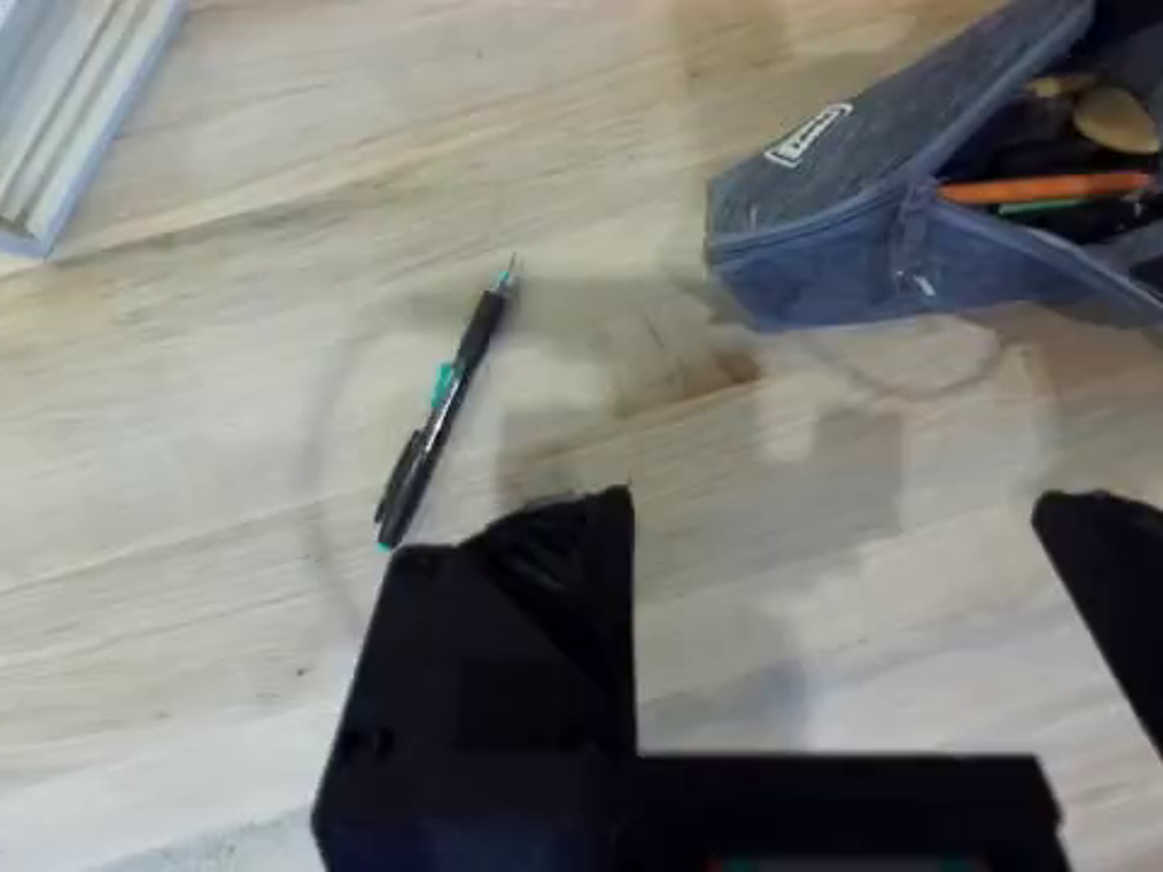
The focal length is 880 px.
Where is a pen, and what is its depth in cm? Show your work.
Location: (427, 444)
Endpoints: (380, 544), (509, 262)
Span in pixels = √((509 - 380)² + (544 - 262)²) = 310 px
Real span ≈ 14.4 cm
Distance from the camera = focal length × real span / span in pixels = 880 × 14.4 / 310 = 40.9 cm
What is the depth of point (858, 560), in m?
0.434
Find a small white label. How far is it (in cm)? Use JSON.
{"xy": [786, 153], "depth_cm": 37.9}
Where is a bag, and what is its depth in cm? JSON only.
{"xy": [841, 245], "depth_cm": 34.8}
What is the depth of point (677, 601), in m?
0.429
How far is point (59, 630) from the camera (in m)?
0.410
